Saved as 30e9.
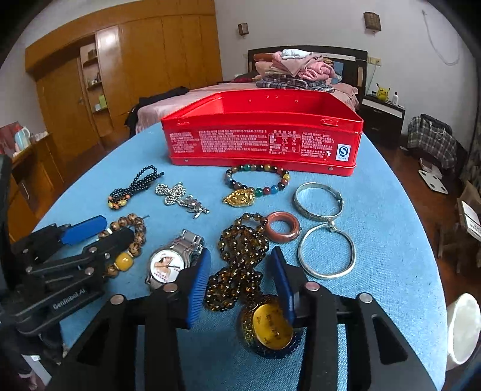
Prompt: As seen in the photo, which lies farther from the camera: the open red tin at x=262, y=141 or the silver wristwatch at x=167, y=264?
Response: the open red tin

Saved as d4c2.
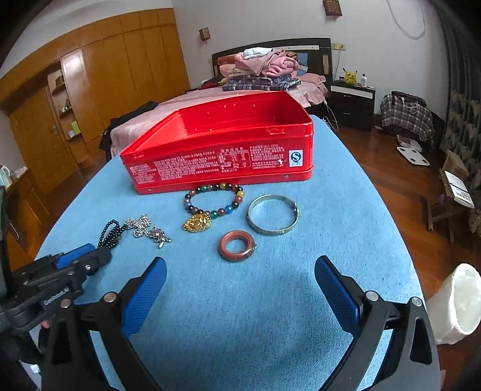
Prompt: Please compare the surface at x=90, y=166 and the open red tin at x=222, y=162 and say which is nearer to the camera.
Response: the open red tin at x=222, y=162

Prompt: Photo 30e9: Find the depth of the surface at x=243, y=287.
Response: 100 millimetres

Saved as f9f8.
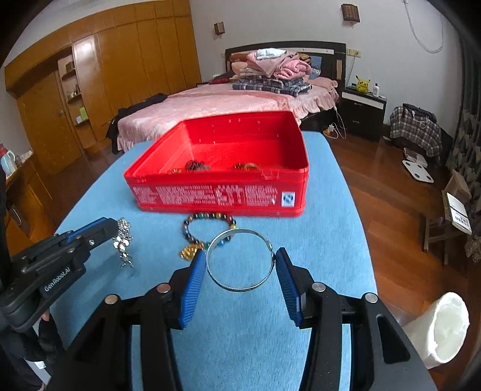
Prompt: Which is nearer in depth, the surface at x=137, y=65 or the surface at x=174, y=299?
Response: the surface at x=174, y=299

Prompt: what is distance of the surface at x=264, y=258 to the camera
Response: 184 millimetres

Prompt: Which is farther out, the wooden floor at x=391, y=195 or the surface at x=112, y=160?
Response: the surface at x=112, y=160

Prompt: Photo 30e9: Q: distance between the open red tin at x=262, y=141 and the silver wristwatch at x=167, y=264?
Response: 150 millimetres

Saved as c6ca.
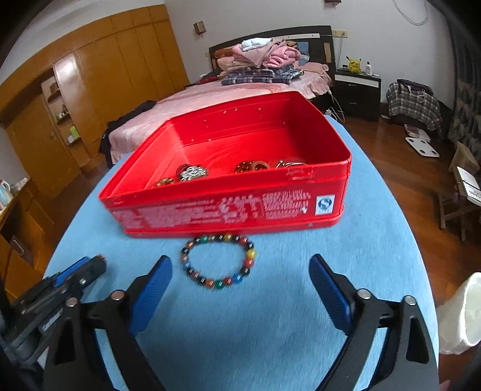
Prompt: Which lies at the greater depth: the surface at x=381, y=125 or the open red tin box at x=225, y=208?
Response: the surface at x=381, y=125

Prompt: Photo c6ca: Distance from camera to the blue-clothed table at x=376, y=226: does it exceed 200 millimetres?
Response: nope

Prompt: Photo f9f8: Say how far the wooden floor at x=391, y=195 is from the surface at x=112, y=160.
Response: 2898 millimetres

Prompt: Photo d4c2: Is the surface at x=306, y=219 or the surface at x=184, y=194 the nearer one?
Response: the surface at x=306, y=219

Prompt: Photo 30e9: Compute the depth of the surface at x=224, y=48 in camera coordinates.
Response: 2600 millimetres

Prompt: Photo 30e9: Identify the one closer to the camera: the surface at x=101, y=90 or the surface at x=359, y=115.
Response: the surface at x=359, y=115

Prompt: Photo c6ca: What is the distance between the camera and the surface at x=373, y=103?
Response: 1204 millimetres

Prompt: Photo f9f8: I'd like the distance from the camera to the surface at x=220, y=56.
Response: 2446 millimetres

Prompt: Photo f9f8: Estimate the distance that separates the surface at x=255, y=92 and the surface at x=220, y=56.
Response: 2193 millimetres

